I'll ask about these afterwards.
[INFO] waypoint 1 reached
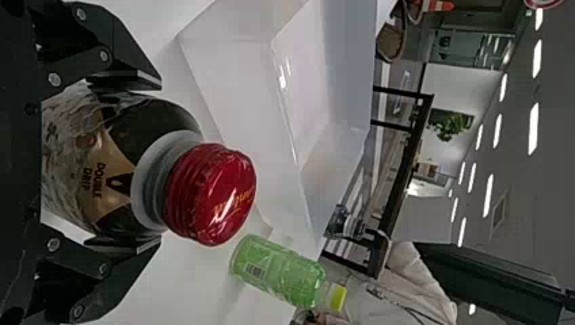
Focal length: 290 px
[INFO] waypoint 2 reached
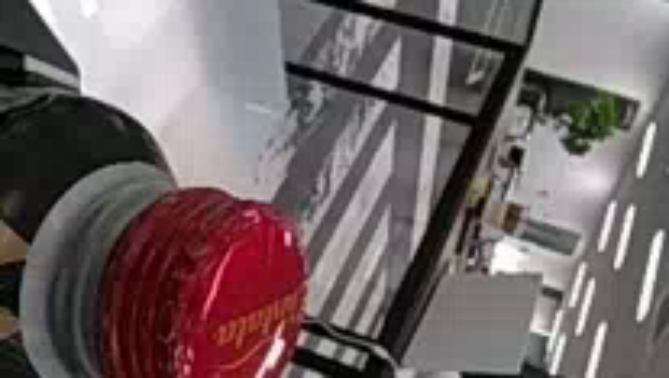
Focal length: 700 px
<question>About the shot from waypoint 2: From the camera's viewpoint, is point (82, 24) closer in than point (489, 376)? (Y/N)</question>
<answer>Y.</answer>
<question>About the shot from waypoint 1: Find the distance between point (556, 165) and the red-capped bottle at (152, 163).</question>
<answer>Measured in 3D, the distance from point (556, 165) to the red-capped bottle at (152, 163) is 5702 mm.</answer>
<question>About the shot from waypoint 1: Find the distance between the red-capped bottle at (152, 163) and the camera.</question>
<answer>Seen from the camera, the red-capped bottle at (152, 163) lies at a depth of 117 mm.</answer>
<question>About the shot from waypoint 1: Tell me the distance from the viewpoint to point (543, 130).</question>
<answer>Point (543, 130) has a depth from the camera of 5040 mm.</answer>
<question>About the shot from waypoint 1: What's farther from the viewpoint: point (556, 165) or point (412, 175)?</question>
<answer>For point (556, 165) versus point (412, 175), the deeper object is point (556, 165).</answer>
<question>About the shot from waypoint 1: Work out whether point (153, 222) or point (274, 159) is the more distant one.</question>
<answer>Of point (153, 222) and point (274, 159), the one with the larger depth is point (274, 159).</answer>
